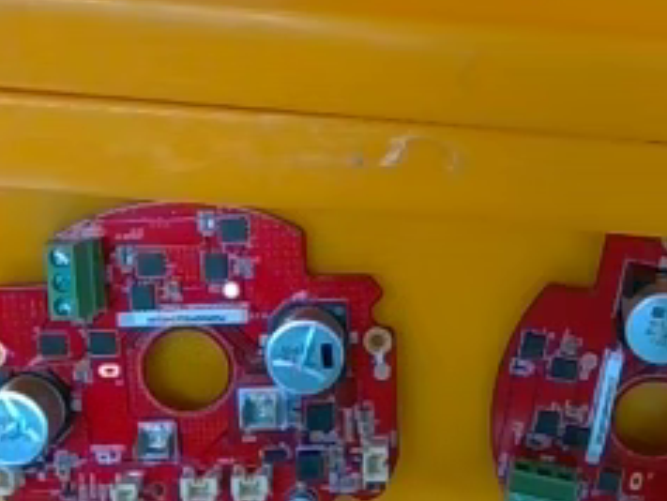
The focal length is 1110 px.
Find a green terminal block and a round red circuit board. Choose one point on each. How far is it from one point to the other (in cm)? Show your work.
Green terminal block: pixel (74, 282), depth ≈ 23.0 cm
Round red circuit board: pixel (257, 482), depth ≈ 24.8 cm
Offset across the image ≈ 5.6 cm
Depth offset = 24.8 − 23.0 = 1.8 cm
Straight-line distance = √(offset across the image² + depth offset²) = √(5.6² + 1.8²) = 5.9 cm
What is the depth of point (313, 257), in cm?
24.3
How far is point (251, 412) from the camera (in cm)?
24.5
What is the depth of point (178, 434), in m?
0.25
